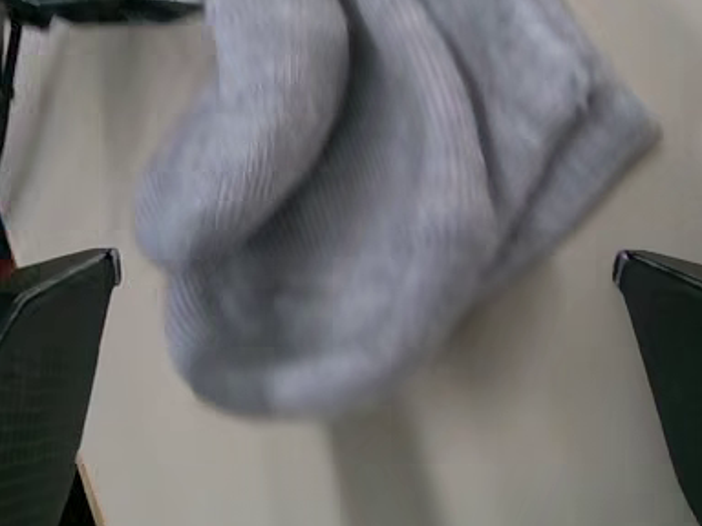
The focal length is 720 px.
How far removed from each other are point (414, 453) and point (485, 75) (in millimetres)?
66

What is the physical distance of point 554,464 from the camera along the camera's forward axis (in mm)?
109

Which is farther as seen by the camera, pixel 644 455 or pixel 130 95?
pixel 130 95

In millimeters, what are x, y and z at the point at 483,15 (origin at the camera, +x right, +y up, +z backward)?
(21, 40, -112)

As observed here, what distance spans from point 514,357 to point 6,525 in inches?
2.95

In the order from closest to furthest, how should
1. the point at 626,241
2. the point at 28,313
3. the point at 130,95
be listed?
the point at 28,313 → the point at 626,241 → the point at 130,95

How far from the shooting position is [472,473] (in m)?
0.12

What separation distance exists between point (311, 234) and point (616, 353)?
0.05 m

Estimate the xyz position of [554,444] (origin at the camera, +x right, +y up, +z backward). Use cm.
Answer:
(3.0, -2.7, -10.9)

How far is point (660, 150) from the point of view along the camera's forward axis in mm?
101

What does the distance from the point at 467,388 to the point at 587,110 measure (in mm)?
49

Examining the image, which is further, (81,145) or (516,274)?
(81,145)

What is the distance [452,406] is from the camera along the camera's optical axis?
123mm

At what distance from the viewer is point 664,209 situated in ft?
0.33

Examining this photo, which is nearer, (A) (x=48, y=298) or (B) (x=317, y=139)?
(A) (x=48, y=298)

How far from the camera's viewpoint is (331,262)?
12.3 centimetres

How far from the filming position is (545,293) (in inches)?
4.37

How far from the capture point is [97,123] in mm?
269

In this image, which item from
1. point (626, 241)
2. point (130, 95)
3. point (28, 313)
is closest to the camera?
point (28, 313)

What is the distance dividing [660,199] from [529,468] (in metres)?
0.04

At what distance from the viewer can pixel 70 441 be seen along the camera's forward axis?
8.7 cm

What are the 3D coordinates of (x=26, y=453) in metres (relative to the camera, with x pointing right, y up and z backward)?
(-0.032, -0.019, -0.072)

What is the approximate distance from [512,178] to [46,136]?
274mm
